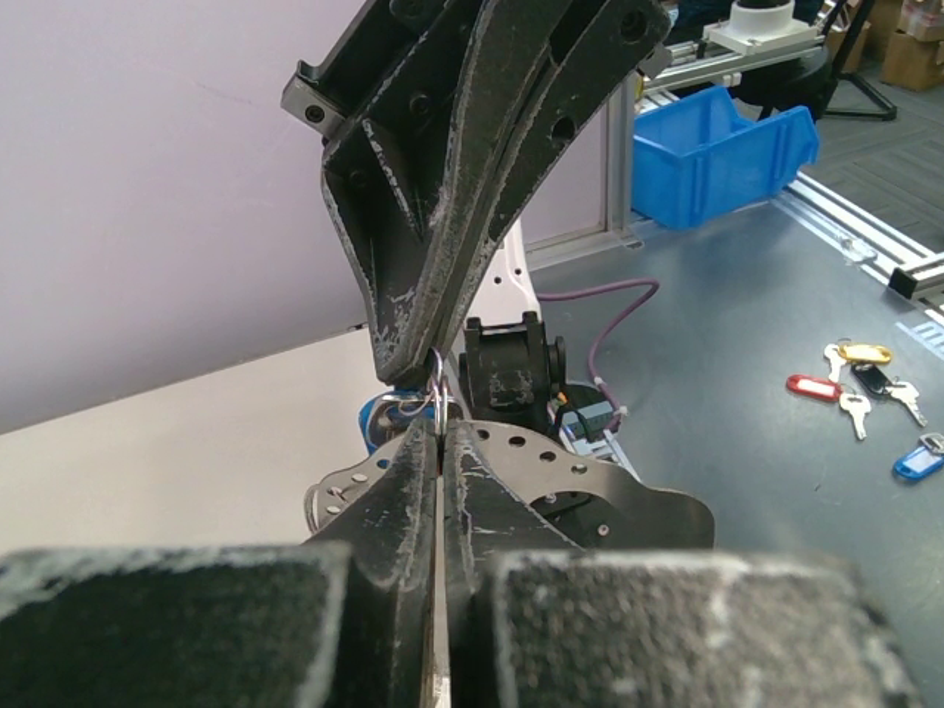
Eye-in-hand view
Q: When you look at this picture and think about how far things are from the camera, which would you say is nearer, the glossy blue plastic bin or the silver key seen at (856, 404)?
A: The silver key.
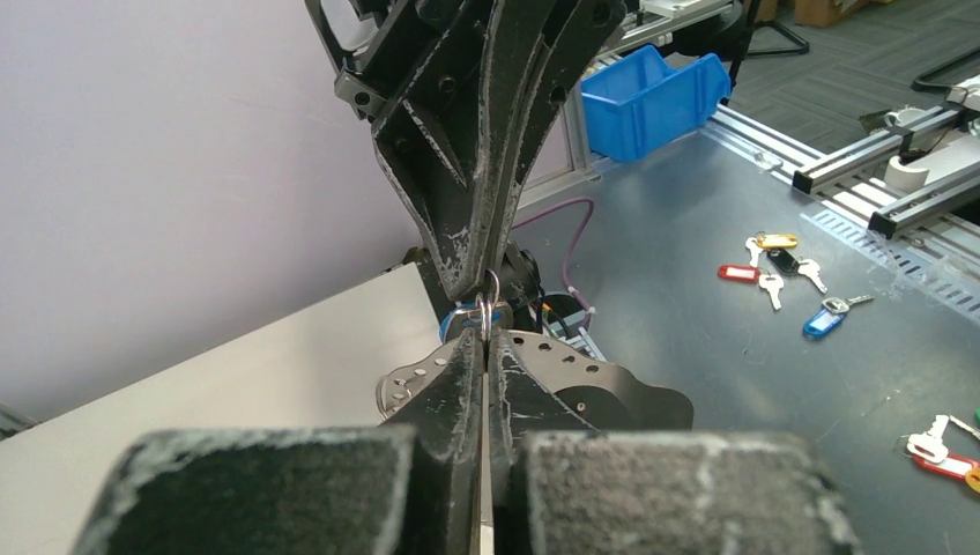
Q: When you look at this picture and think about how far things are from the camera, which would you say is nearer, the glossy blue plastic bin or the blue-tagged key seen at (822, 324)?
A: The blue-tagged key.
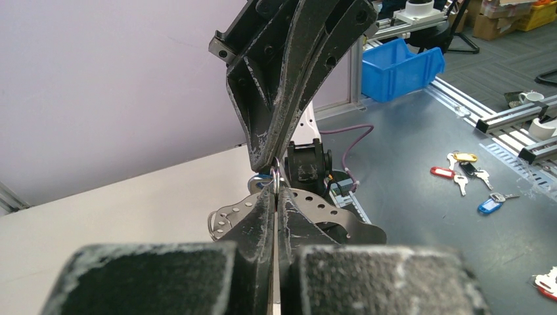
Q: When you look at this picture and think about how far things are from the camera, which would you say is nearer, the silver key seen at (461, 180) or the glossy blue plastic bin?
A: The silver key.
